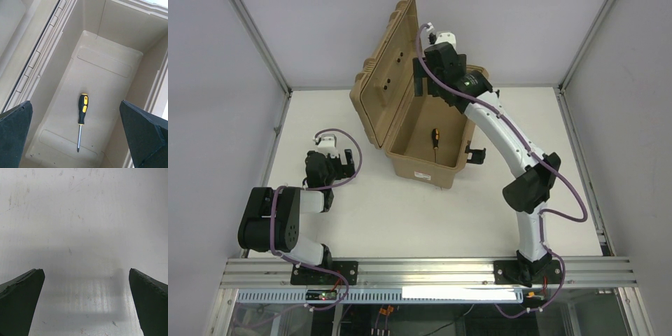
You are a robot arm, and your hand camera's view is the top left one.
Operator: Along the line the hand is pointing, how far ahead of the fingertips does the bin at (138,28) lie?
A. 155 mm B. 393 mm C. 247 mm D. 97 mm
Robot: C
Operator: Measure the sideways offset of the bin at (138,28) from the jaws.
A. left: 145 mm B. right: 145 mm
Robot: B
